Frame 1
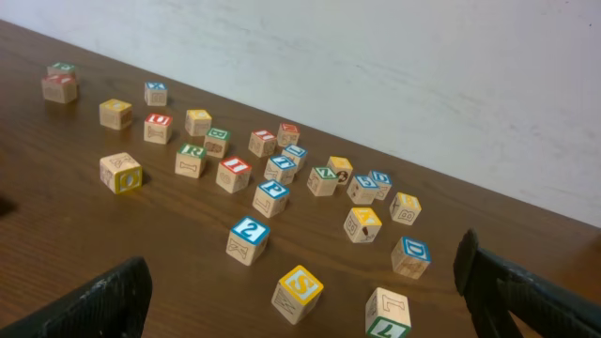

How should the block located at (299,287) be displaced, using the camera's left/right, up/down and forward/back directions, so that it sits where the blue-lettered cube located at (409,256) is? right 4.7 inches, then up 0.2 inches, then forward 2.9 inches
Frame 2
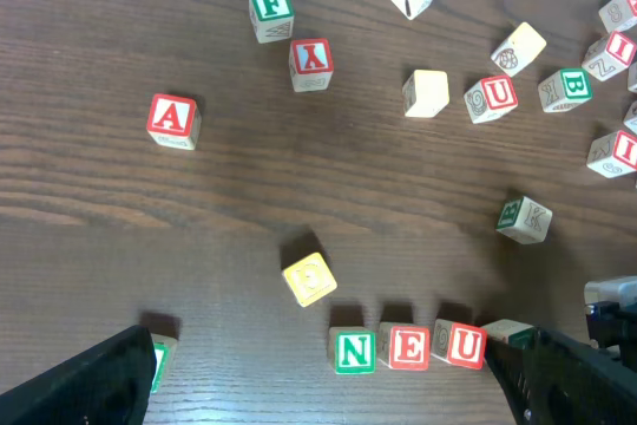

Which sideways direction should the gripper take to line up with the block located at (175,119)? left
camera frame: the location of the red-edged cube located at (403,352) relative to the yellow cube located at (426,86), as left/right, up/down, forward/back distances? left 1.0 inches, then down 8.2 inches, then back 1.5 inches
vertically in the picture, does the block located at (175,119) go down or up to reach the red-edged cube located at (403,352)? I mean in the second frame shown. down
